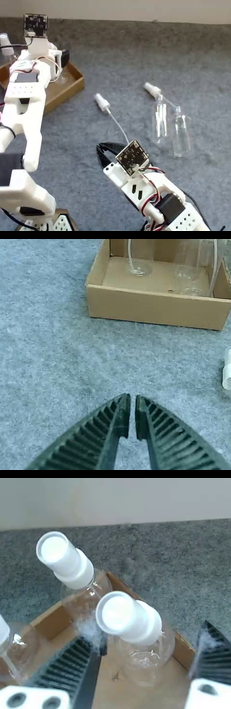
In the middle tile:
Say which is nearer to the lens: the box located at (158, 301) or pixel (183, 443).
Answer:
pixel (183, 443)
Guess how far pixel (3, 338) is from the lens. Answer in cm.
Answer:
28.1cm
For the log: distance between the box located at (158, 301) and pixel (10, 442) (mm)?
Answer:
180mm
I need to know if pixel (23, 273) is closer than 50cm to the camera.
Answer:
yes
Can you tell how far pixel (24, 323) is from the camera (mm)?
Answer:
297mm
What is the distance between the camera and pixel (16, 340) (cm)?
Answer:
27.9cm
